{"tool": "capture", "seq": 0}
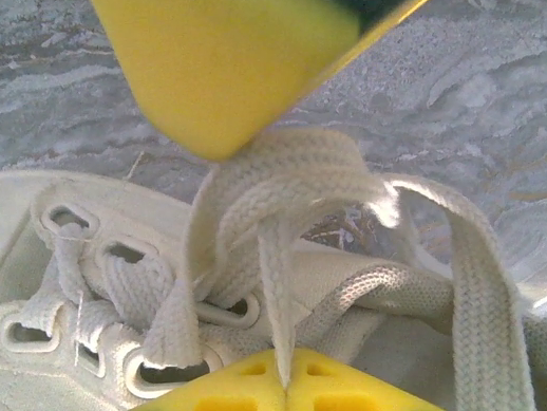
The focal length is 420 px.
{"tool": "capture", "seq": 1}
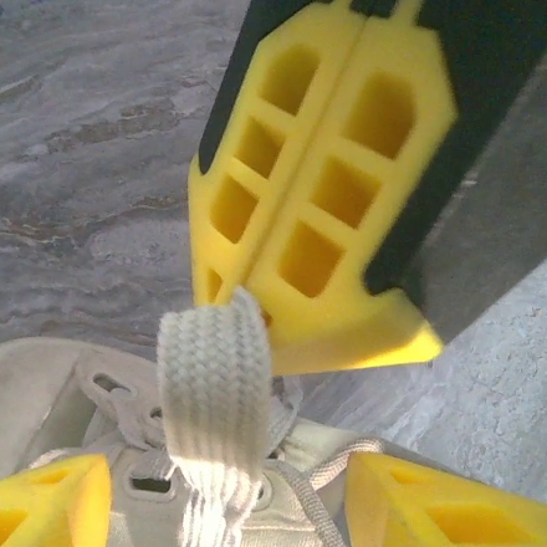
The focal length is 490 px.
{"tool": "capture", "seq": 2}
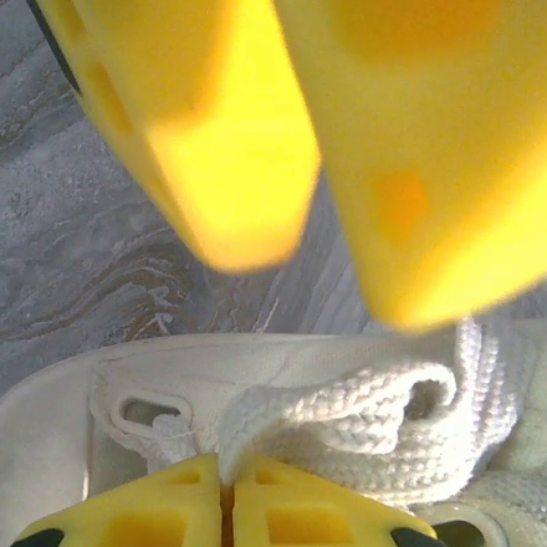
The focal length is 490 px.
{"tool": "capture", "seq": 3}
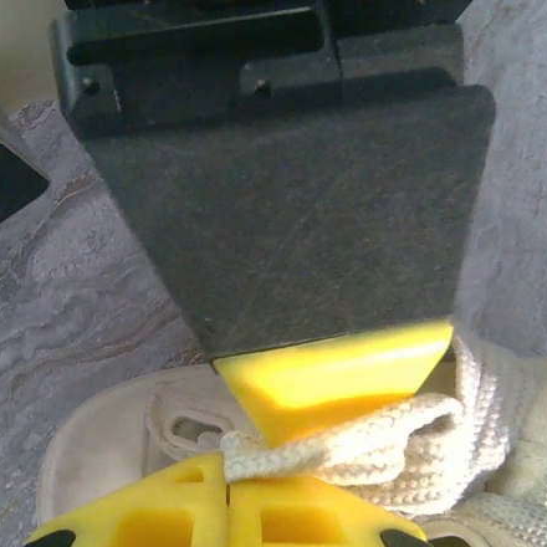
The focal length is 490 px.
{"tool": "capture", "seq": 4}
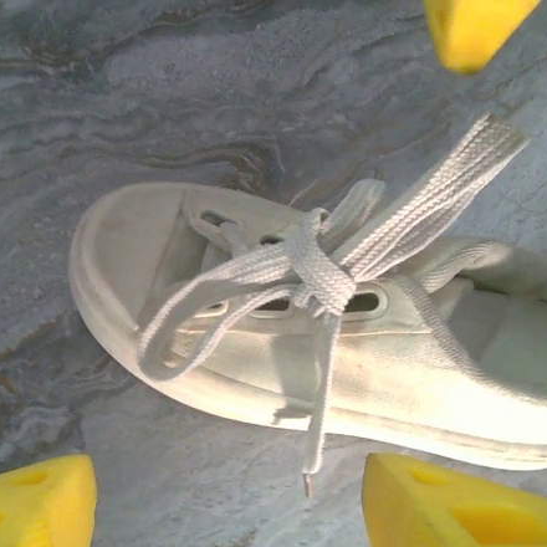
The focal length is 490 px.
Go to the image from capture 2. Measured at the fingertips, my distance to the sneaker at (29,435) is 6.9 cm.
